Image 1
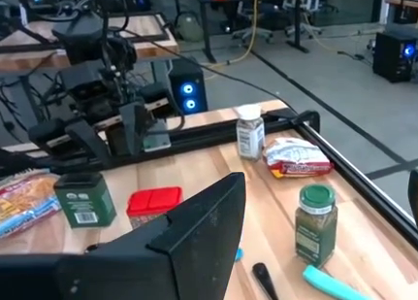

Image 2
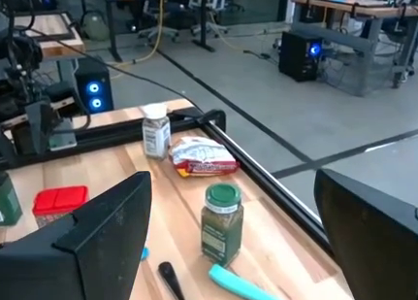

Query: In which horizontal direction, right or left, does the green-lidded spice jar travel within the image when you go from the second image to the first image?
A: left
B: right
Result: B
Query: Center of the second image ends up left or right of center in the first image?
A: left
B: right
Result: B
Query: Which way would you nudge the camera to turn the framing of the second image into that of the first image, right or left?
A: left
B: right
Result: A
